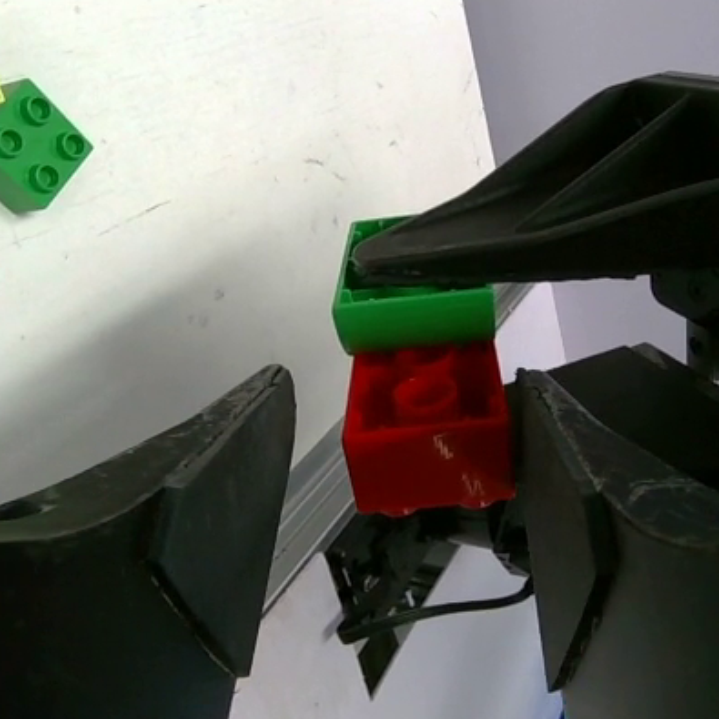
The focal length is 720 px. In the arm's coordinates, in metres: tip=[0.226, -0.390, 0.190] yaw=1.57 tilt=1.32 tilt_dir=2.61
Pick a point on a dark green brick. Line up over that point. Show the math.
Dark green brick: at (406, 308)
Where the gripper would land: (402, 383)
Offset right in the image ~ -0.007 m
Offset up in the image ~ 0.015 m
Image right, in the arm's axes = (cos(yaw), sin(yaw)) = (cos(1.57), sin(1.57)) = (0.001, 1.000)
Image up, in the arm's axes = (-sin(yaw), cos(yaw)) = (-1.000, 0.001)
Move = offset right * image right + offset up * image up = -0.007 * (0.001, 1.000) + 0.015 * (-1.000, 0.001) = (-0.015, -0.007) m
New position = tip + move = (0.226, -0.390) + (-0.015, -0.007) = (0.211, -0.397) m
Length of the move = sqrt((-0.015)**2 + (-0.007)**2) = 0.017 m
Lined up before moving (within 0.02 m)? 0.017 < 0.02, so yes
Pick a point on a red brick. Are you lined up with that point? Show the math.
Red brick: at (426, 428)
Where the gripper would land: (402, 383)
Offset right in the image ~ -0.010 m (as if seen from straight overhead; perspective puts the point's pixel right of the landing spot)
Offset up in the image ~ -0.008 m
Image right, in the arm's axes = (cos(yaw), sin(yaw)) = (cos(1.57), sin(1.57)) = (0.001, 1.000)
Image up, in the arm's axes = (-sin(yaw), cos(yaw)) = (-1.000, 0.001)
Move = offset right * image right + offset up * image up = -0.010 * (0.001, 1.000) + (-0.008) * (-1.000, 0.001) = (0.008, -0.010) m
New position = tip + move = (0.226, -0.390) + (0.008, -0.010) = (0.234, -0.400) m
Length of the move = sqrt(0.008**2 + (-0.010)**2) = 0.013 m
Lined up (within 0.02 m)? 0.013 < 0.02, so yes
